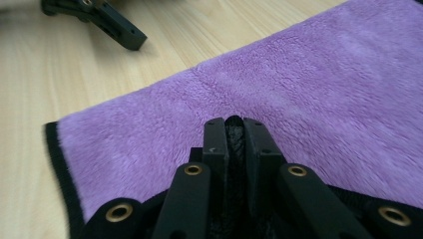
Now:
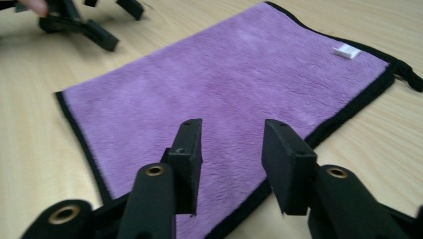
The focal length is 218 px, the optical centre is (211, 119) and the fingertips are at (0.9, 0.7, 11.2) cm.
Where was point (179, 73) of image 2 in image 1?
[242, 102]
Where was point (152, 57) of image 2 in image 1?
[199, 70]
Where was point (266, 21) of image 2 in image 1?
[391, 21]
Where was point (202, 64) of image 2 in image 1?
[281, 96]
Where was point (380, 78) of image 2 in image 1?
out of view
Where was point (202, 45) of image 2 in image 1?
[280, 58]
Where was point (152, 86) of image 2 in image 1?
[195, 121]
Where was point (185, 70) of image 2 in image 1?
[252, 98]
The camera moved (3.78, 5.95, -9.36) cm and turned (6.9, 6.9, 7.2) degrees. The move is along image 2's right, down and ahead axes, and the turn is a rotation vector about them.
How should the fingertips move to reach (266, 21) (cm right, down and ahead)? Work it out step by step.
Same point in image 1: (391, 21)
Lens distortion: small
With the camera's turn undone = (391, 21) rotated by (-6.9, -6.9, -7.2) degrees = (334, 40)
Disparity in x = 334 - 266 = 68 px
Pixels from centre = 334 - 211 = 123 px
Depth = (focal length * move right - pixels from centre * move ahead) / disparity = (218 * 3.78 - 123 * (-9.36)) / 68 = (824.04 - (-1151.28)) / 68 = 1975.32 / 68 = 29.0 cm
Right of the camera ≈ 7.5 cm
Down from the camera ≈ -13.2 cm
From the fingertips = (right, down, depth) - fingertips = (7.5, -13.2, 29.0) - (0.9, 0.7, 11.2) = (6.6, -13.9, 17.8) cm
If I closed now, would that point be between the fingertips? no
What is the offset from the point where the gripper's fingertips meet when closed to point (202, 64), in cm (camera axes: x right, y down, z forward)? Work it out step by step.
Same point in image 1: (281, 96)
Lens distortion: small
With the camera's turn undone = (281, 96) rotated by (-6.9, -6.9, -7.2) degrees = (251, 116)
Disparity in y = 116 - 64 = 52 px
Pixels from centre = 116 - 119 = -3 px
Depth = (focal length * move down - pixels from centre * move ahead) / disparity = (218 * 5.95 - (-3) * (-9.36)) / 52 = (1297.1 - 28.08) / 52 = 1269.02 / 52 = 24.4 cm
Right of the camera = (x - centre x) * depth / focal length = (202 - 211) * 24.4 / 218 = -1.0 cm
Down from the camera = (y - centre y) * depth / focal length = (64 - 119) * 24.4 / 218 = -6.2 cm
From the fingertips = (right, down, depth) - fingertips = (-1.0, -6.2, 24.4) - (0.9, 0.7, 11.2) = (-1.9, -6.9, 13.2) cm
If I closed now, would that point be between the fingertips? no
